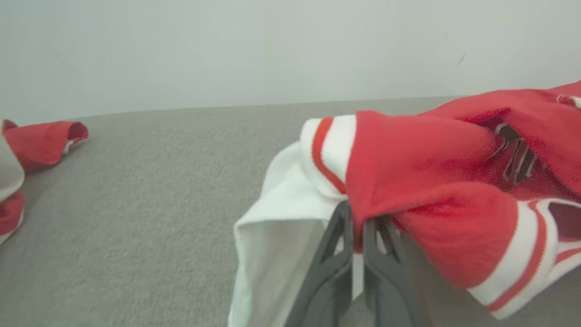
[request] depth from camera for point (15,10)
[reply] Roughly 53.1 cm from the viewpoint.
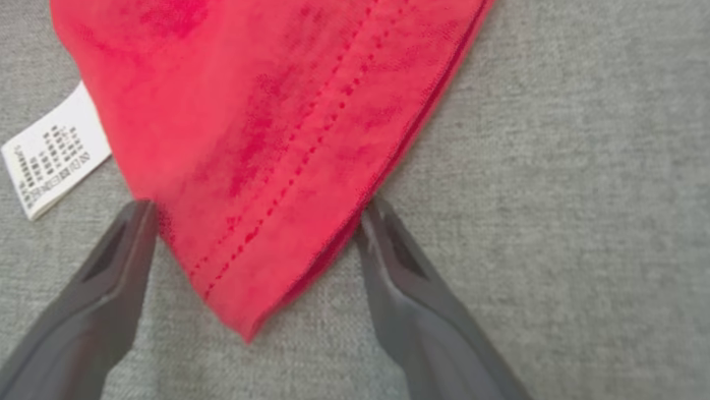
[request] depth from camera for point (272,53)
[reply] Roughly 9.7 cm from the viewpoint.
